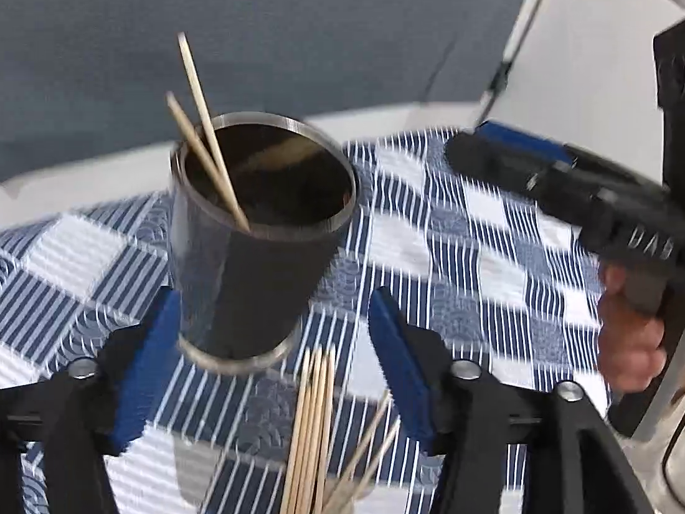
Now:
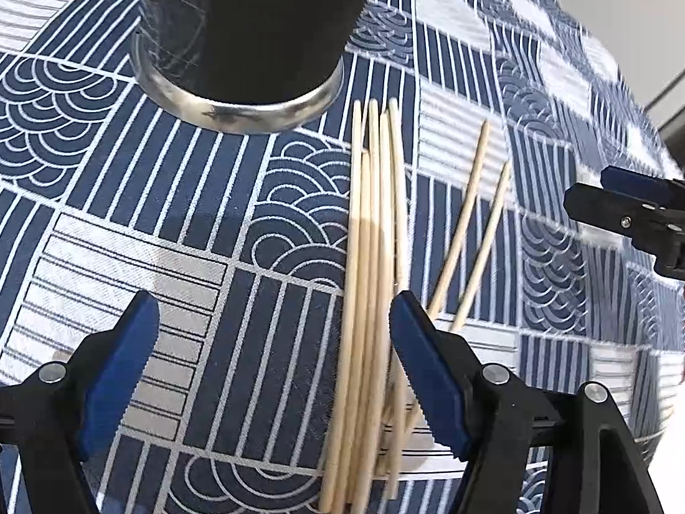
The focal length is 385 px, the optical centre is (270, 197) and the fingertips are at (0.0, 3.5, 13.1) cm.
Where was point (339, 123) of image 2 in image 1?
[294, 365]
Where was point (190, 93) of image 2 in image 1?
[204, 351]
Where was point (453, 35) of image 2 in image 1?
[396, 269]
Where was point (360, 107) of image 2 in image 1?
[310, 352]
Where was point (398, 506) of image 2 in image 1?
out of view
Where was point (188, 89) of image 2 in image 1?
[203, 349]
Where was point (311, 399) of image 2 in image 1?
out of view
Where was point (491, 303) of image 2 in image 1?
[390, 470]
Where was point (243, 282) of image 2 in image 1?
[229, 465]
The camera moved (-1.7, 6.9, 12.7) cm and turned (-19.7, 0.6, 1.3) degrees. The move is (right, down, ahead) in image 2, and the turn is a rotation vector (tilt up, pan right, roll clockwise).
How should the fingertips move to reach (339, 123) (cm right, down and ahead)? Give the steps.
Same point in image 1: (294, 365)
Lens distortion: too large to triangulate
Estimated depth: about 19.2 cm
Right of the camera = (x - centre x) * depth / focal length = (339 - 270) * 19.2 / 385 = 3.4 cm
Down from the camera = (y - centre y) * depth / focal length = (123 - 197) * 19.2 / 385 = -3.7 cm
Offset = (right, down, depth) - fingertips = (3.4, -3.7, 19.2) - (0.0, 3.5, 13.1) = (3.4, -7.2, 6.1) cm
Between the fingers? no
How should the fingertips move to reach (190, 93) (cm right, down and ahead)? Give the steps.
Same point in image 1: (204, 351)
Lens distortion: too large to triangulate
Estimated depth: about 16.6 cm
Right of the camera: about -3.6 cm
Down from the camera: about -4.7 cm
Offset = (right, down, depth) - fingertips = (-3.6, -4.7, 16.6) - (0.0, 3.5, 13.1) = (-3.6, -8.2, 3.5) cm
Between the fingers? no
